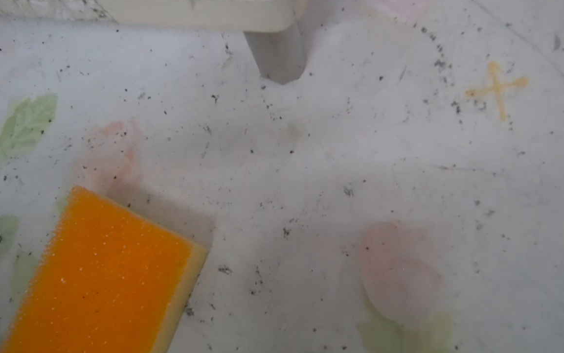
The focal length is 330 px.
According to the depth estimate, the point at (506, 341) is 12.7 centimetres from the camera.
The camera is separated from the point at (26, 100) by 20.8 centimetres.
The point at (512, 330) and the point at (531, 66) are 10.9 centimetres apart.
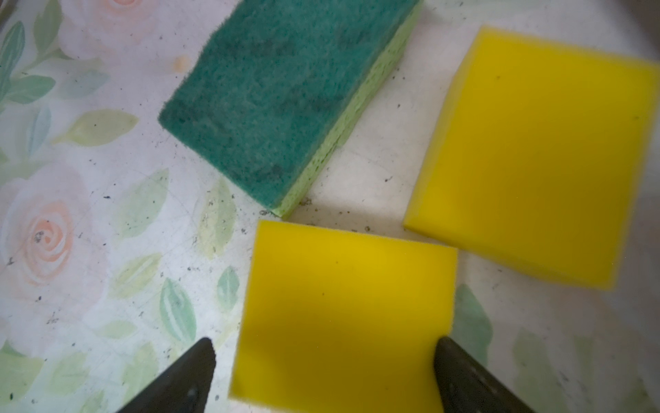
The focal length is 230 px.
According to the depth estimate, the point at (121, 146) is 15.3 centimetres from the camera.
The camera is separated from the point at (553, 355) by 10.4 centimetres.
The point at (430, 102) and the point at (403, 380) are 12.9 centimetres apart.
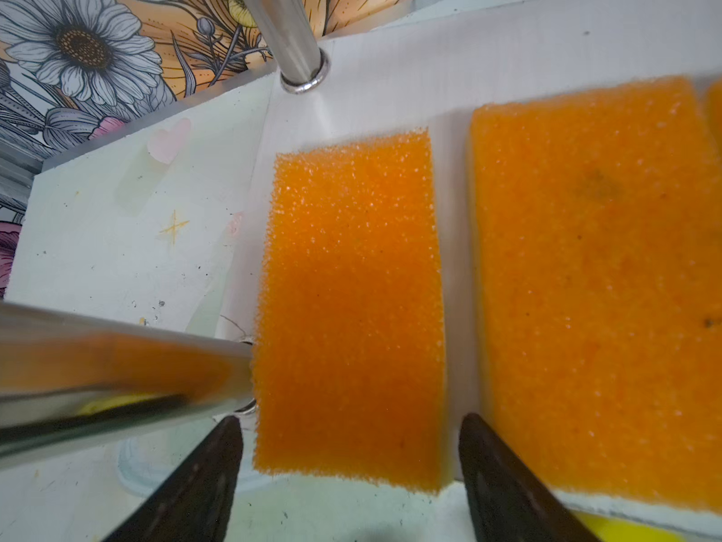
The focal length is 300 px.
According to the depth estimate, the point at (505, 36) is 14.6 centimetres from the camera.
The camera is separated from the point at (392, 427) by 9.6 centimetres.
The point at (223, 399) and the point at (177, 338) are 2.9 centimetres apart.
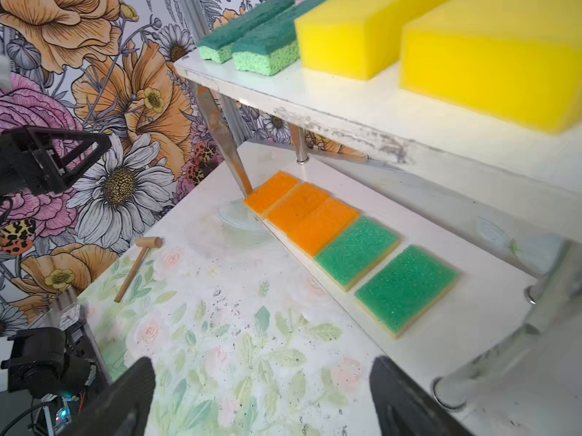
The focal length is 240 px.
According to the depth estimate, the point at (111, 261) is 70.0 centimetres from the camera.
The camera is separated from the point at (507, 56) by 9.4 centimetres.
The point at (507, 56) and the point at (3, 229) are 85.1 centimetres apart.
